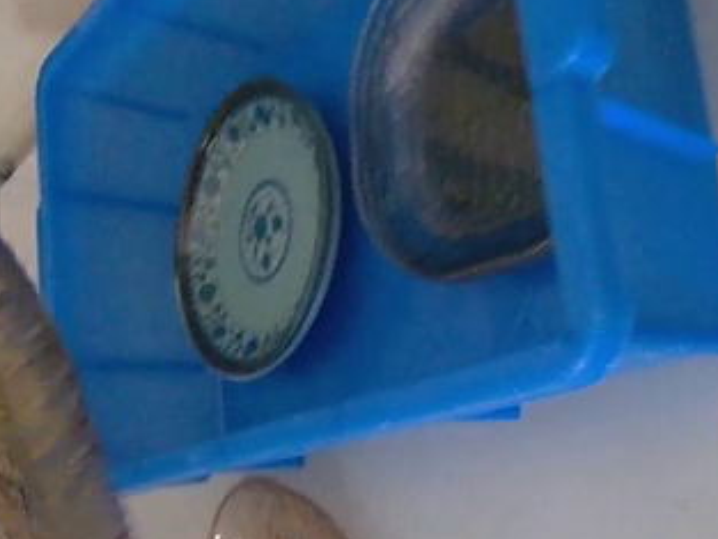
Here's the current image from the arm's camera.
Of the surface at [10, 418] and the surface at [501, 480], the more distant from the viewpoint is the surface at [501, 480].
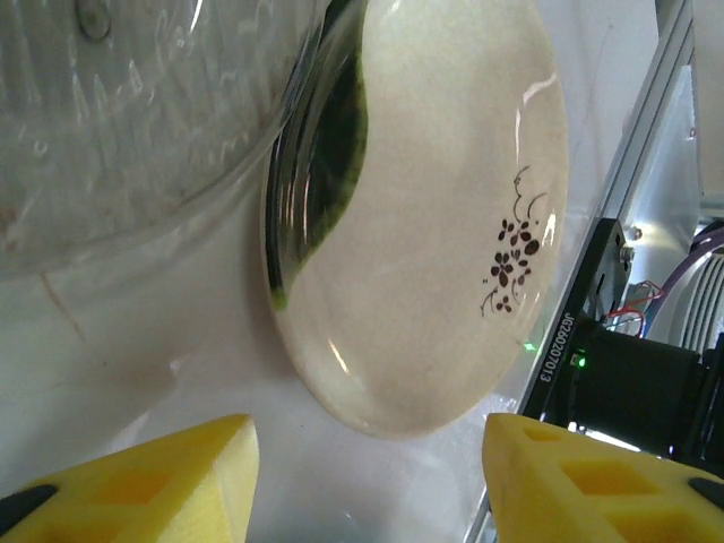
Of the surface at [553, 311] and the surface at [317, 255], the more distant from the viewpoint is the surface at [553, 311].
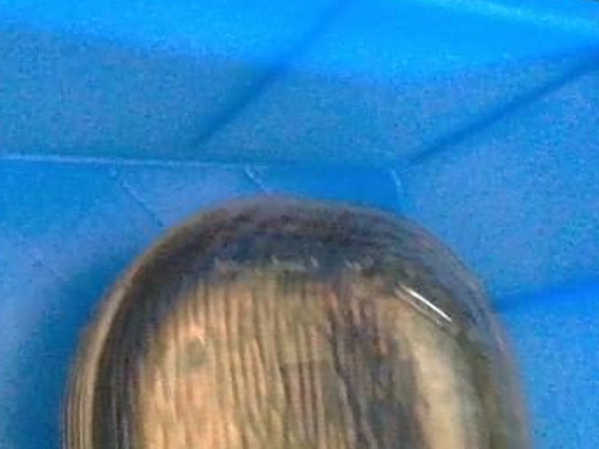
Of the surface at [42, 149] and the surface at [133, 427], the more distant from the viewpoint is the surface at [42, 149].
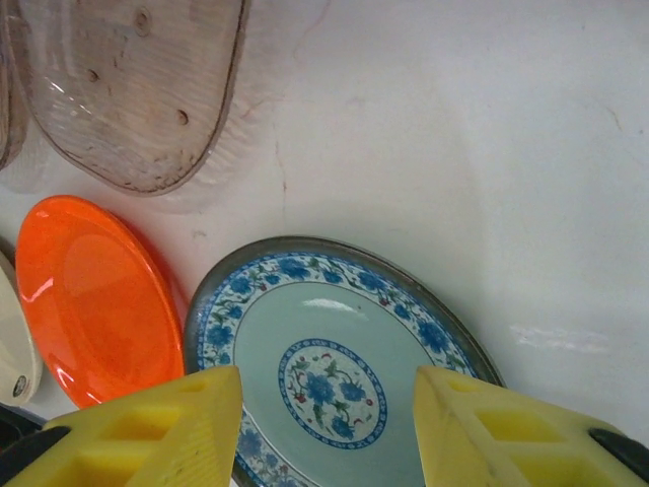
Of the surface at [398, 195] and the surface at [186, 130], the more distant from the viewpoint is the surface at [186, 130].
